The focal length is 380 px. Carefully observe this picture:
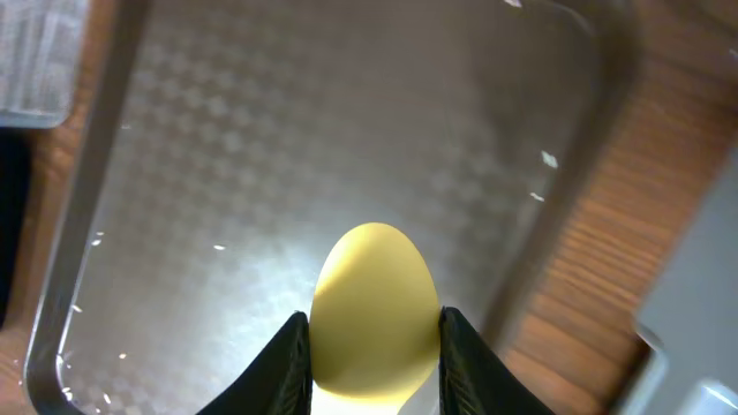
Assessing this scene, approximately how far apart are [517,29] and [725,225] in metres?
0.151

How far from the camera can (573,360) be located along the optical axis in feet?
0.731

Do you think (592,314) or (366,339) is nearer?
(366,339)

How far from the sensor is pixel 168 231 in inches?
10.19

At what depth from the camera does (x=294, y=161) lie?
238 millimetres

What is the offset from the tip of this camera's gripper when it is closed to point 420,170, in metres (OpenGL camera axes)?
(0.033, 0.056, -0.130)

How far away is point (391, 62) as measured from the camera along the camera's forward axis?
0.725 feet

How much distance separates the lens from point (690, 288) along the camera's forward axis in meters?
0.202

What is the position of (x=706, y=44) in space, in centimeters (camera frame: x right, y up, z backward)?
(17.7, 8.4, -19.3)

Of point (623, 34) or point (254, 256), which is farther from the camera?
point (254, 256)

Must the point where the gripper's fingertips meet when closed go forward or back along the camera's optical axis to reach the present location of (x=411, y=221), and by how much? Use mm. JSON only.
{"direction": "forward", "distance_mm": 135}

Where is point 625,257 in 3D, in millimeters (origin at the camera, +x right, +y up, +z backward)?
(149, -30, -212)

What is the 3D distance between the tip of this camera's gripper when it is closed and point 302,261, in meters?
0.155

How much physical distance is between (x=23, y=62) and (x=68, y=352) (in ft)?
0.688

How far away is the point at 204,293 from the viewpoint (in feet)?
0.851

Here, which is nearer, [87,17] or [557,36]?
[557,36]

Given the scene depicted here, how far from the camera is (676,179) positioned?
203 millimetres

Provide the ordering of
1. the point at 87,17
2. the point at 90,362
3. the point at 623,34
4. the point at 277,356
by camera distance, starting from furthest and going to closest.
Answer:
the point at 90,362 → the point at 87,17 → the point at 623,34 → the point at 277,356

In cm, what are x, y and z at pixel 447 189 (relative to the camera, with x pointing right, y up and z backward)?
(4.9, 1.0, -22.4)

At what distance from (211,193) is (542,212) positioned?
0.209 meters

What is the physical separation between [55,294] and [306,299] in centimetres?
19.8

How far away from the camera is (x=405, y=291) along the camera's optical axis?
9.3 cm

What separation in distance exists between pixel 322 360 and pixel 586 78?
0.205m

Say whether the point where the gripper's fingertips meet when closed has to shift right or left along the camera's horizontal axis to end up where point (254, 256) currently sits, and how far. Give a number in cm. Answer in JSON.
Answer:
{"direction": "left", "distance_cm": 7.4}

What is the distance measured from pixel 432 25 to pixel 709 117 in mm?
156

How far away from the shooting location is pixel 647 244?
20.9 cm

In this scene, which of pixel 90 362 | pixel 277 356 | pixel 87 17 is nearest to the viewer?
pixel 277 356
